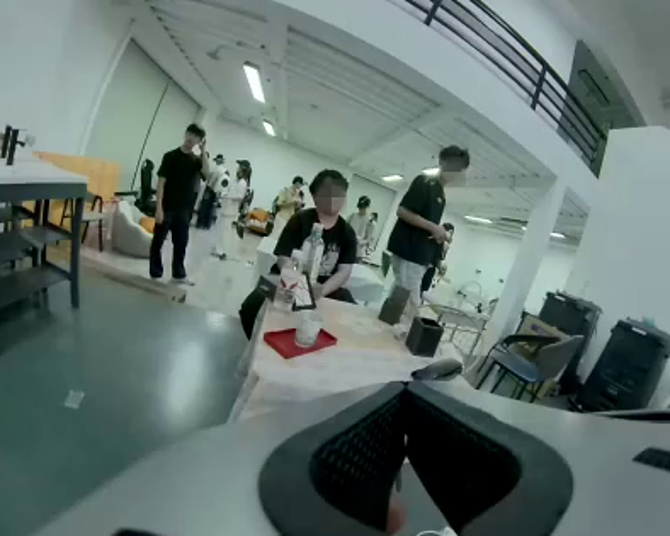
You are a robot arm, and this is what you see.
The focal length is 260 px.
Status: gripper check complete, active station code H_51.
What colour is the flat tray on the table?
The tray is red.
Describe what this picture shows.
A wrist-camera view shows a dark gripper facing a table with several items on it, with a person seated behind it and others standing around a bright white room.
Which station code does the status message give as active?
The active station code is H_51.
Estimate how far from the lens the surface at column 170, row 276 is.
2.75 m.
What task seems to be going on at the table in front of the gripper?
Handling items on a tabletop
